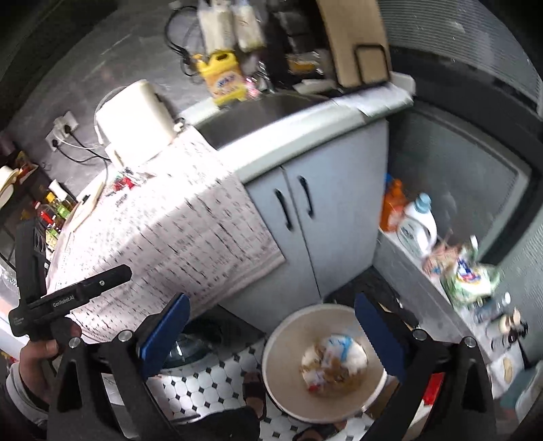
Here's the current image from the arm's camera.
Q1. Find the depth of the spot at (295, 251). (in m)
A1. 0.609 metres

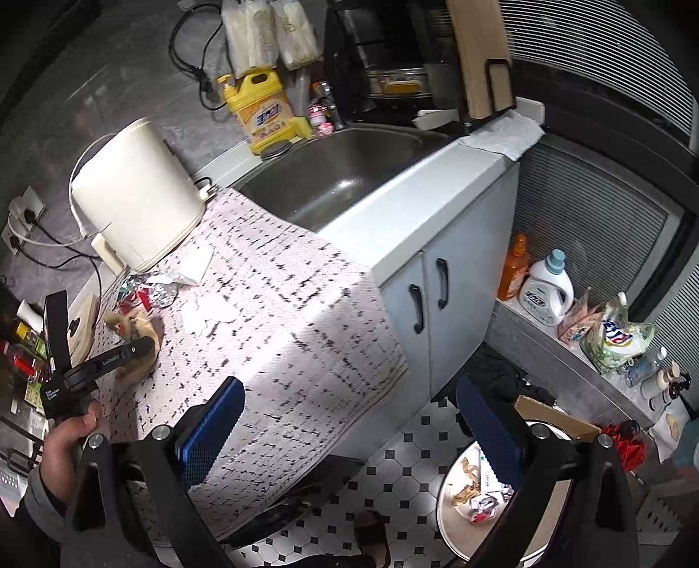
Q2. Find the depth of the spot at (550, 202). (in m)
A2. 0.517 metres

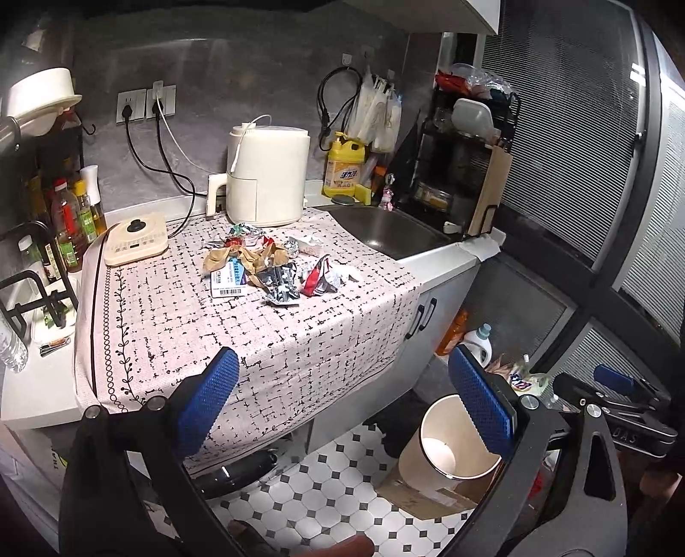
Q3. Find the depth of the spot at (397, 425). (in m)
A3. 1.125 metres

